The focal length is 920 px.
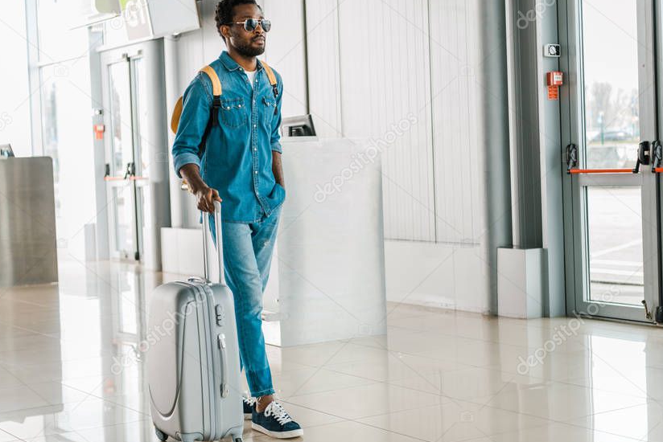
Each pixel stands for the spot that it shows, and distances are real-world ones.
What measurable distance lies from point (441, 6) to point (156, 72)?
434 cm

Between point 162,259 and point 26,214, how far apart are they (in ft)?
5.42

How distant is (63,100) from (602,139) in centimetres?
863

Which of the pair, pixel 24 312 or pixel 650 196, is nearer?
pixel 650 196

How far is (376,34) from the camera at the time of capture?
705 cm

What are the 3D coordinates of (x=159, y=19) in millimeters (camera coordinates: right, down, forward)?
(-1776, -2084, 9495)

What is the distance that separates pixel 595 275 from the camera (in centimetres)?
583

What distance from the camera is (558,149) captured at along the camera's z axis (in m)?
5.92

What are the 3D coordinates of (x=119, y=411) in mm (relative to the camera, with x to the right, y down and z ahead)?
(-858, 773, 3749)

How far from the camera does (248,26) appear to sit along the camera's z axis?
3321 mm

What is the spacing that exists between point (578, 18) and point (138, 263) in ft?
20.8

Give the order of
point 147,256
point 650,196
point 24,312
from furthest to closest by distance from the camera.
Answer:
1. point 147,256
2. point 24,312
3. point 650,196

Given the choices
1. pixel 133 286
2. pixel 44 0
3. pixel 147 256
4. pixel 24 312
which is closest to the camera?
pixel 24 312

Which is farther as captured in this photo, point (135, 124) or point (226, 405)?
point (135, 124)

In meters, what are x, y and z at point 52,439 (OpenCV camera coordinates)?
(-1.01, 0.79, 3.35)

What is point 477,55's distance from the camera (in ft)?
19.7

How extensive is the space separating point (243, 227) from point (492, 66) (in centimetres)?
319

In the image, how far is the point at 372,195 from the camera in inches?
209

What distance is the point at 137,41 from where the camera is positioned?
10.0m

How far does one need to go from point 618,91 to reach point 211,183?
321 cm

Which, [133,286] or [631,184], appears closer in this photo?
[631,184]

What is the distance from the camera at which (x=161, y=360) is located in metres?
3.14

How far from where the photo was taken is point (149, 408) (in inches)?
150
